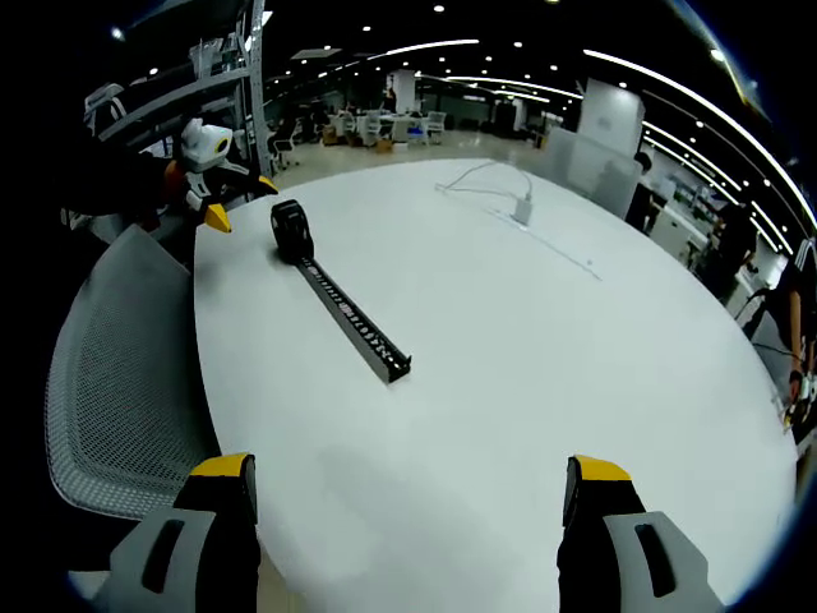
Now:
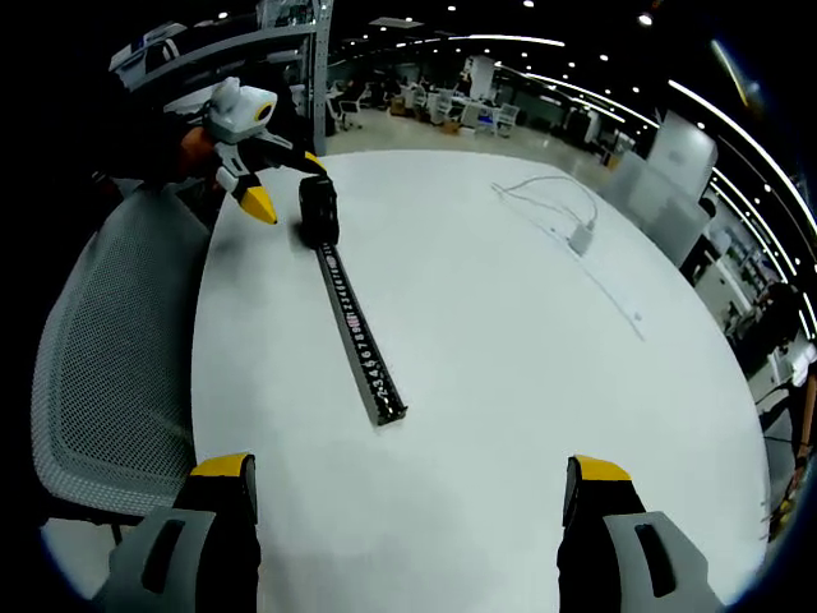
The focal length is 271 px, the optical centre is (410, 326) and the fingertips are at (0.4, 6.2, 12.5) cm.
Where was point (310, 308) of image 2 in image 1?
[303, 314]
